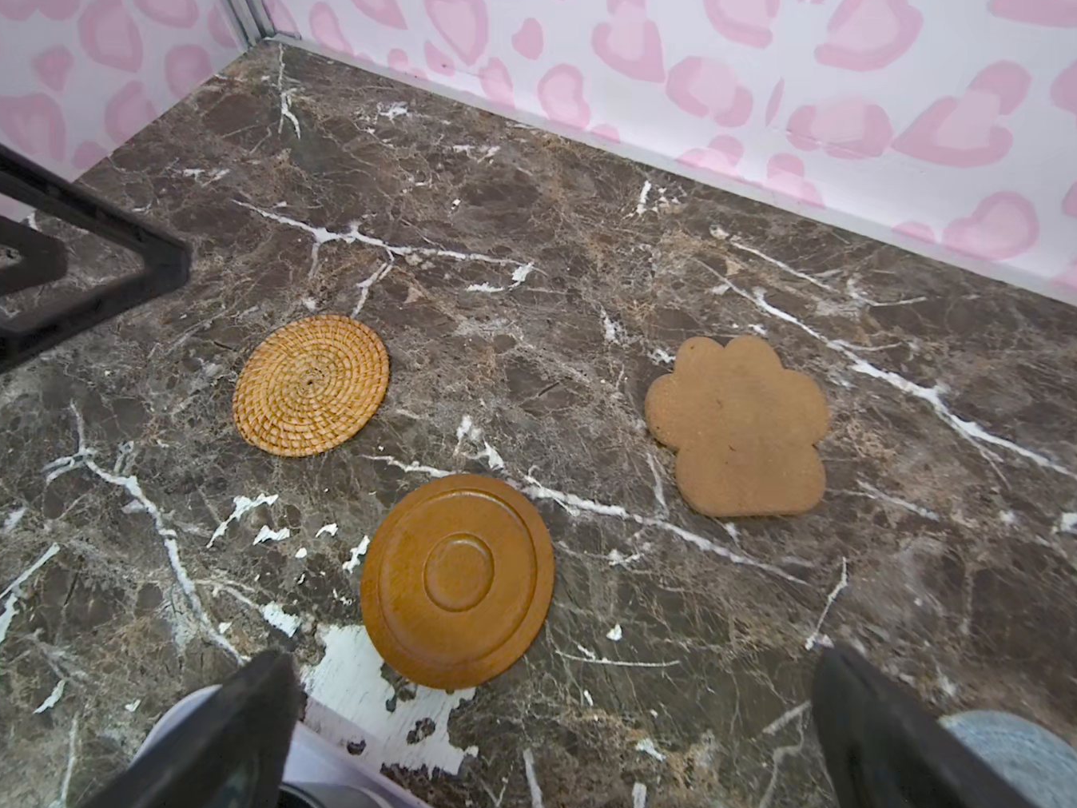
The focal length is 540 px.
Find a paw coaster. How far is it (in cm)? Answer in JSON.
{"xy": [740, 426], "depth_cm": 34.9}
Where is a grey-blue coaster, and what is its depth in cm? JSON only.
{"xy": [1041, 770], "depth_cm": 25.5}
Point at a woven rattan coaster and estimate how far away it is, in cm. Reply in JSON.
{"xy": [312, 386], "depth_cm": 37.5}
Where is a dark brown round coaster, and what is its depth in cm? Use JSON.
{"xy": [458, 579], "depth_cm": 30.7}
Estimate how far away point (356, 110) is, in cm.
54.2
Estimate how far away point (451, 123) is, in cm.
52.6
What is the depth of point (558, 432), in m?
0.357
